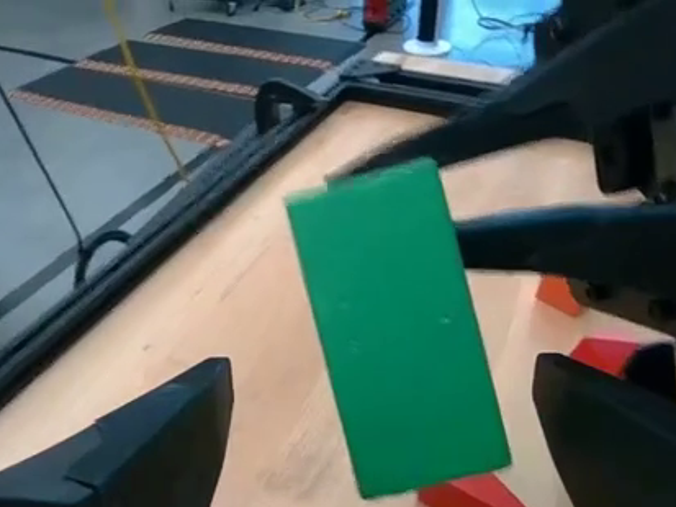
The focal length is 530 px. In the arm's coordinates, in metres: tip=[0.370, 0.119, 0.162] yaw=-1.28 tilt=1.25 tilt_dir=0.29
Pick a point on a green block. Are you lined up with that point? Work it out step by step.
Green block: at (387, 290)
Spot straight below the gripper: (380, 388)
Offset right in the picture ~ 0.001 m
Offset up in the picture ~ 0.007 m
Picture right, in the arm's axes = (cos(yaw), sin(yaw)) = (cos(-1.28), sin(-1.28)) = (0.287, -0.958)
Picture up, in the arm's axes = (-sin(yaw), cos(yaw)) = (0.958, 0.287)
Move = offset right * picture right + offset up * picture up = 0.001 * (0.287, -0.958) + 0.007 * (0.958, 0.287) = (0.007, 0.001) m
Target = tip + move = (0.370, 0.119) + (0.007, 0.001) = (0.377, 0.120) m
Distance to move = sqrt(0.007**2 + 0.001**2) = 0.007 m
Lined up (within 0.02 m)? 0.007 < 0.02, so yes
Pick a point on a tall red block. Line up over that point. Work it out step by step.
Tall red block: at (470, 501)
Spot straight below the gripper: (380, 388)
Offset right in the picture ~ 0.052 m
Offset up in the picture ~ 0.056 m (measured parallel to the ground, though from here the point appears below the landing spot)
Picture right, in the arm's axes = (cos(yaw), sin(yaw)) = (cos(-1.28), sin(-1.28)) = (0.287, -0.958)
Picture up, in the arm's axes = (-sin(yaw), cos(yaw)) = (0.958, 0.287)
Move = offset right * picture right + offset up * picture up = 0.052 * (0.287, -0.958) + 0.056 * (0.958, 0.287) = (0.069, -0.034) m
Target = tip + move = (0.370, 0.119) + (0.069, -0.034) = (0.439, 0.085) m
Distance to move = sqrt(0.069**2 + (-0.034)**2) = 0.077 m
Lined up before the move (within 0.02 m)? 0.077 >= 0.02, so no
